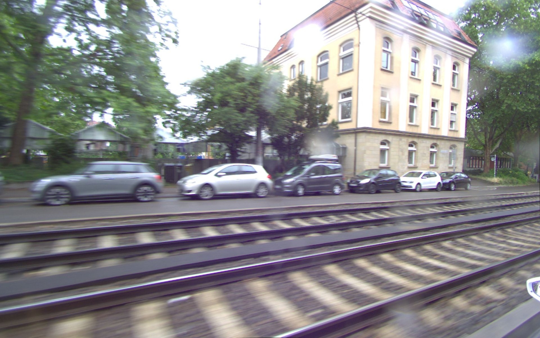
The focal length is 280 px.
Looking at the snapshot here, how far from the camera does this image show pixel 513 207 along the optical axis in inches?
418

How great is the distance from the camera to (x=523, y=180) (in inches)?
1565

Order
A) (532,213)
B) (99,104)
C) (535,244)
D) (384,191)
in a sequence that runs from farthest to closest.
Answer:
(384,191) → (99,104) → (532,213) → (535,244)

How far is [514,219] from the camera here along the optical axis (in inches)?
329

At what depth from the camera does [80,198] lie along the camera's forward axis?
32.9 ft

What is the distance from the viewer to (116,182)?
971 centimetres

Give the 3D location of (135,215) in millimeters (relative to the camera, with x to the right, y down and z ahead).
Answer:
(-3196, 1008, 6496)

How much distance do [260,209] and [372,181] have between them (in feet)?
34.9

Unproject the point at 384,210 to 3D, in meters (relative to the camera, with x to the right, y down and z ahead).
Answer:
(3.86, 1.31, 9.52)

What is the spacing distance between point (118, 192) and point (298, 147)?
42.4ft

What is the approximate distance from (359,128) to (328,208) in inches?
618

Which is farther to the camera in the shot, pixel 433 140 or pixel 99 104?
pixel 433 140

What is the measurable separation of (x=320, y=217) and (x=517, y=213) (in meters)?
7.52

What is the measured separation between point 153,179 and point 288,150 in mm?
9947

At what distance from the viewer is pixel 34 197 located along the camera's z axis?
9.87m

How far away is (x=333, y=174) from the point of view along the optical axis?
1494cm

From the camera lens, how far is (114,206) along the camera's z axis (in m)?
8.14

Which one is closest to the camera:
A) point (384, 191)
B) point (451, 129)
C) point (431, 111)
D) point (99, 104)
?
point (99, 104)

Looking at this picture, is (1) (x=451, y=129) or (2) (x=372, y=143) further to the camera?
(1) (x=451, y=129)

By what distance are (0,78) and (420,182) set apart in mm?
31325

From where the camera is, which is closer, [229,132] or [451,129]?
[229,132]

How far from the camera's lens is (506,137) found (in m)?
49.3

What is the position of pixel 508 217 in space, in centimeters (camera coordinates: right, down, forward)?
(703, 133, 822)
